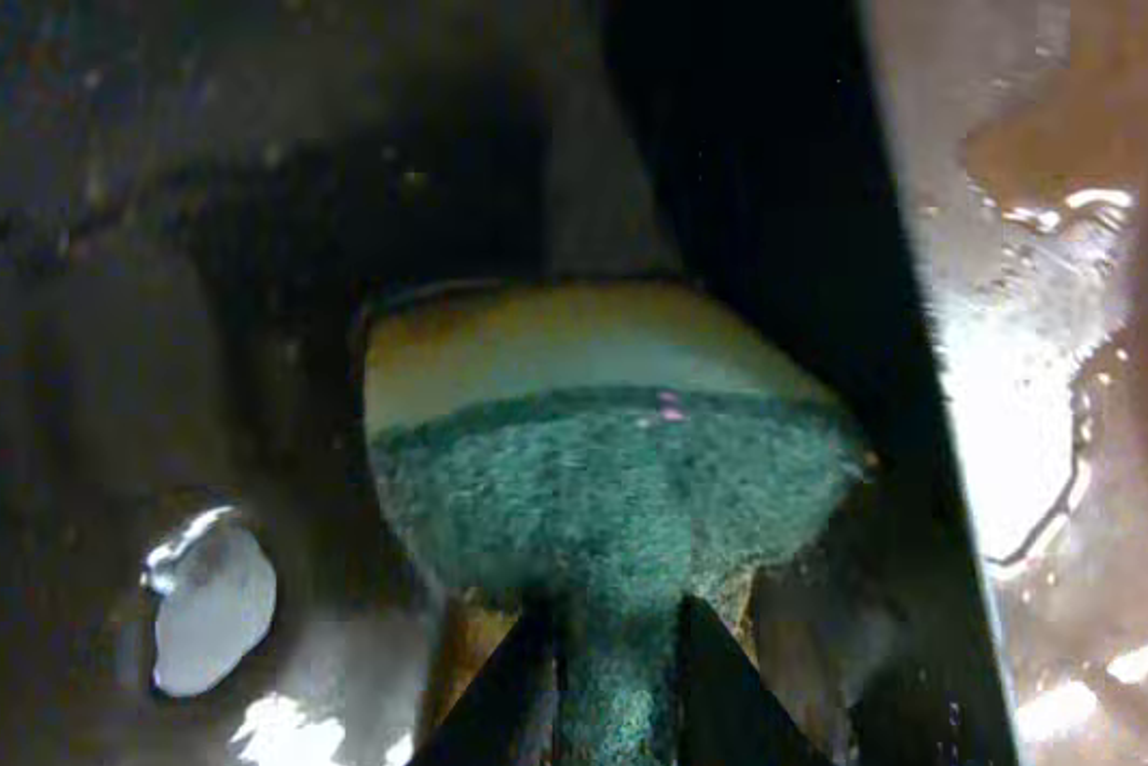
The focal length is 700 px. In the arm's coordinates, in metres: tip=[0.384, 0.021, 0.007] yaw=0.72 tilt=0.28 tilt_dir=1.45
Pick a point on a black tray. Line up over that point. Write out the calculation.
Black tray: pixel (147, 322)
Going straight down, the gripper lands at: (615, 638)
Offset right in the image ≈ -0.056 m
Offset up in the image ≈ 0.042 m
Image right, in the arm's axes = (cos(yaw), sin(yaw)) = (cos(0.72), sin(0.72)) = (0.752, 0.659)
Image up, in the arm's axes = (-sin(yaw), cos(yaw)) = (-0.659, 0.752)
Move = offset right · image right + offset up · image up = -0.056 · (0.752, 0.659) + 0.042 · (-0.659, 0.752) = (-0.070, -0.005) m
Goal = tip + move = (0.384, 0.021) + (-0.070, -0.005) = (0.314, 0.016) m
Distance to move = √((-0.070)² + (-0.005)²) = 0.070 m
Lined up already (within 0.02 m)? 0.070 ≥ 0.02, so no
